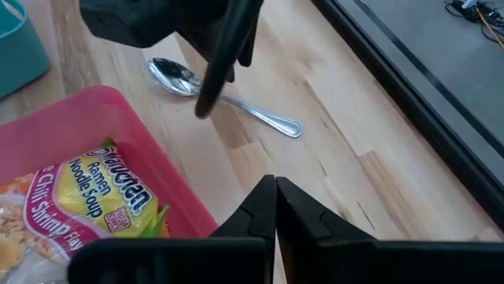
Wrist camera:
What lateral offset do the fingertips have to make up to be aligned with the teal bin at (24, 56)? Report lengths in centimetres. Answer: left 22.6 centimetres
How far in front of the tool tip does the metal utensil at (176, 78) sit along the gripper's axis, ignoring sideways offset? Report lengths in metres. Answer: about 0.181 metres
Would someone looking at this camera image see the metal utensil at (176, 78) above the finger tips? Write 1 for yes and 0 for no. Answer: 1
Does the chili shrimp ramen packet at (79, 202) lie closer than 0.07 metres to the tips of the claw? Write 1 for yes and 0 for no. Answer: 0
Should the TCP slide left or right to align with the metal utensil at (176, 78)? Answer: left
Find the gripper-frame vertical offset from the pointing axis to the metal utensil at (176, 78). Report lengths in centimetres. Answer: up 2.5 centimetres
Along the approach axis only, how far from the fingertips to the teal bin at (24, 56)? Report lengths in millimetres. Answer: about 157 millimetres
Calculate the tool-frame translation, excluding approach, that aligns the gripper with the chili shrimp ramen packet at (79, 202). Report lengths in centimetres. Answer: left 11.9 centimetres, then down 3.5 centimetres
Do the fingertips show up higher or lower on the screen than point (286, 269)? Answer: higher
